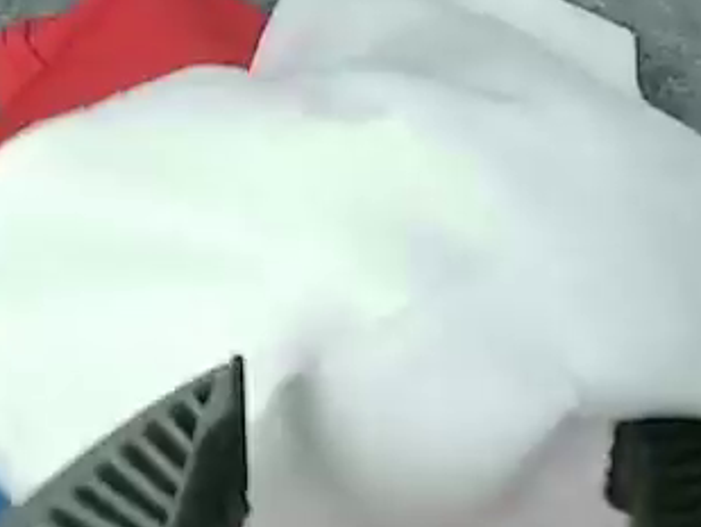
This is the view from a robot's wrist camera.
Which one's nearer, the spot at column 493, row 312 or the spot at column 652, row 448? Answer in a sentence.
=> Of the spot at column 493, row 312 and the spot at column 652, row 448, the shallower in depth is the spot at column 652, row 448.
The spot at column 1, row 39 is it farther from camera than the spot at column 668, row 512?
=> yes
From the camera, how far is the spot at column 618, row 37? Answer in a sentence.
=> The depth of the spot at column 618, row 37 is 11.0 in.
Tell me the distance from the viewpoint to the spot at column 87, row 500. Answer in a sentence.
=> As far as I can tell, the spot at column 87, row 500 is 4.0 in from the camera.
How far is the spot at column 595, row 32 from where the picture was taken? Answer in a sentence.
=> Seen from the camera, the spot at column 595, row 32 lies at a depth of 11.0 in.
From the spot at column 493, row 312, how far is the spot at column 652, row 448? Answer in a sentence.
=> The straight-line distance between the spot at column 493, row 312 and the spot at column 652, row 448 is 1.2 in.
